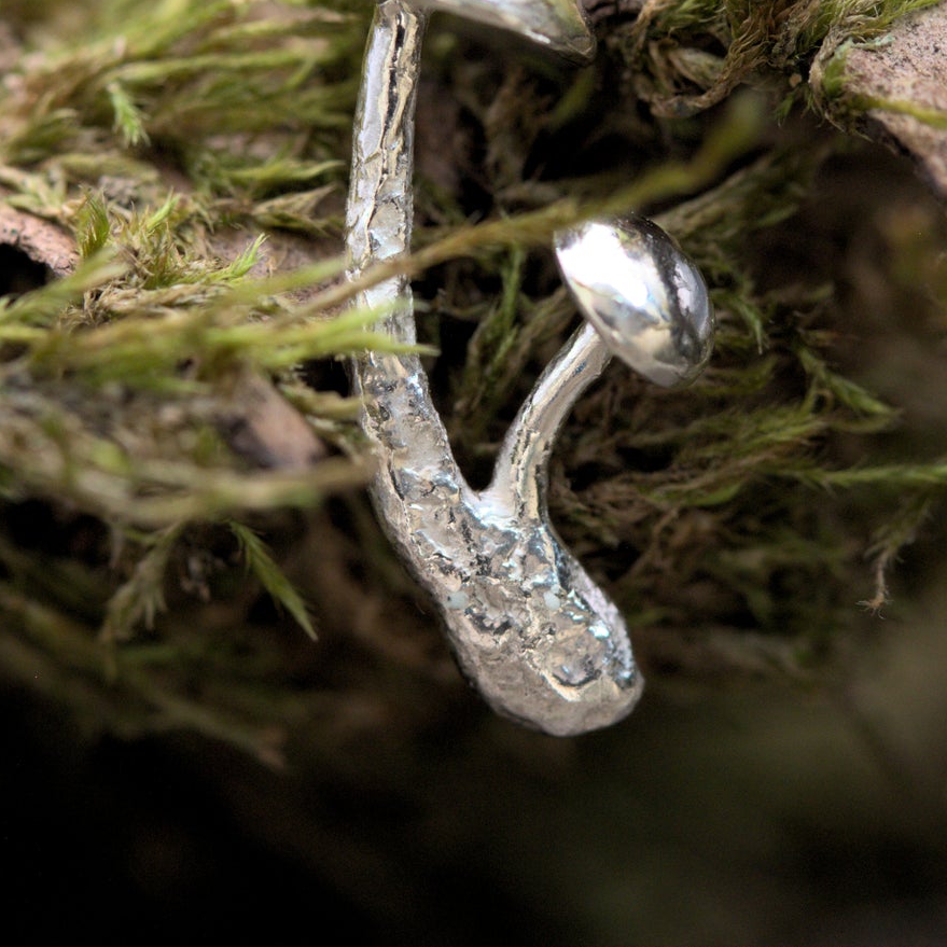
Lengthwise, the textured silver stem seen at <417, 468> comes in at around two centimetres.
